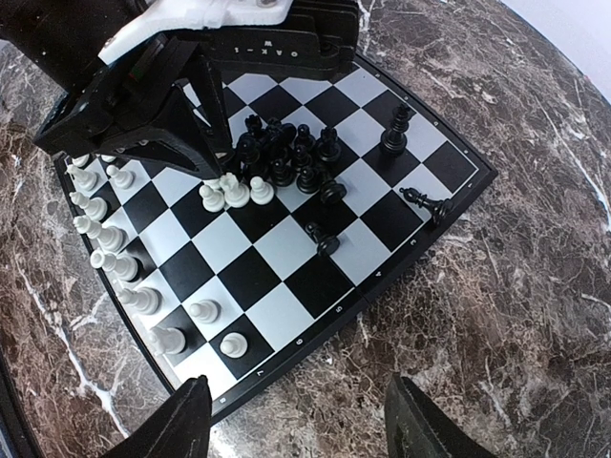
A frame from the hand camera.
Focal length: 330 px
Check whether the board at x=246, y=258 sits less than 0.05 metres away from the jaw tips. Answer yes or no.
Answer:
no
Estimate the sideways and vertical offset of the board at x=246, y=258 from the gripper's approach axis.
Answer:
left: 0.034 metres and down: 0.021 metres
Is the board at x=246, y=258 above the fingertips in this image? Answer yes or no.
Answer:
yes
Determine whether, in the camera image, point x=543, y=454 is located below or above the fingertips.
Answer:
below
